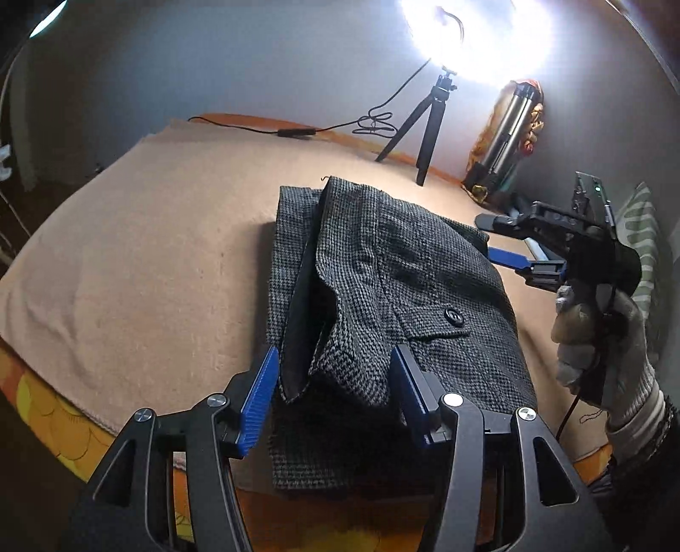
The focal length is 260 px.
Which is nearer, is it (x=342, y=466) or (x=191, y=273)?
(x=342, y=466)

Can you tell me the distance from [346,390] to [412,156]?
51.4 centimetres

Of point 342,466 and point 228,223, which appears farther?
point 228,223

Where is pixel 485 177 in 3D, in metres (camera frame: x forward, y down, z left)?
(0.443, -0.217, -0.305)

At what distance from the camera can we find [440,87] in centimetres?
31.6

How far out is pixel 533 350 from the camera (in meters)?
0.240

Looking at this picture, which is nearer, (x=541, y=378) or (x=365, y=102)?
(x=541, y=378)

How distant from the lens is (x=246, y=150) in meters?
0.338

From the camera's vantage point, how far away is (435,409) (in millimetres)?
70

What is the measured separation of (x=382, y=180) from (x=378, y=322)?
0.318m

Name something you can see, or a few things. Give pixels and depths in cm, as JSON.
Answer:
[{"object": "black tripod", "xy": [433, 129], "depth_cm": 36.2}, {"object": "dark grey tweed pants", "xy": [382, 306], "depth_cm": 13.2}, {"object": "steel flask", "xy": [505, 131], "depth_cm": 38.2}, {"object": "beige blanket", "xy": [149, 254], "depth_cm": 18.1}]

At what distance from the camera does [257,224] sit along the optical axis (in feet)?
0.781

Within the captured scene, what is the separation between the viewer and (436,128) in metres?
0.361

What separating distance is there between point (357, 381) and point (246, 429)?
47 millimetres

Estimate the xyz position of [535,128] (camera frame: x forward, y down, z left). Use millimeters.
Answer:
(345, -315, -403)

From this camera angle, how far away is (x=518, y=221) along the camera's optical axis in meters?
0.184

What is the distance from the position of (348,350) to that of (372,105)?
0.520 meters

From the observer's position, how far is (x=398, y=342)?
12.0 centimetres
